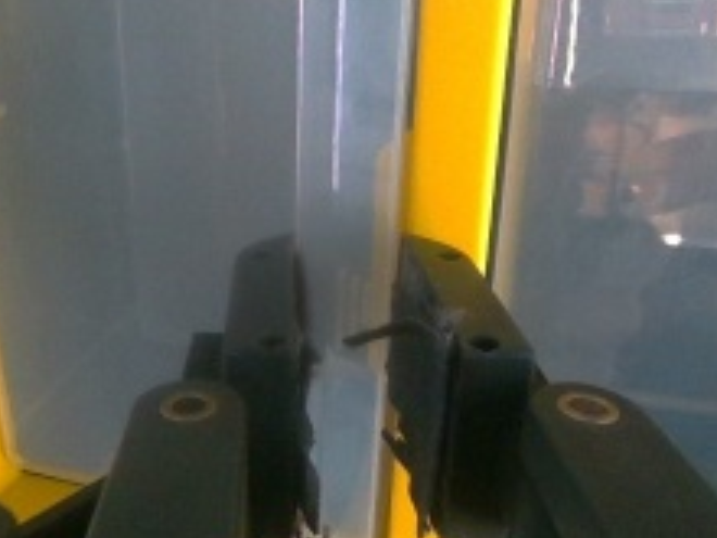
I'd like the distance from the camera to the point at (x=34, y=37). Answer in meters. 0.108 m
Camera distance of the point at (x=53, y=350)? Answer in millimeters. 130 mm
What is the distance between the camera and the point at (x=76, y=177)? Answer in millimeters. 117 mm
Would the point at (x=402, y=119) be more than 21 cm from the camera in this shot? no
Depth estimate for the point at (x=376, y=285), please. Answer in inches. 3.5 in
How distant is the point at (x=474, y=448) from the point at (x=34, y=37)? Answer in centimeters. 9.1 cm
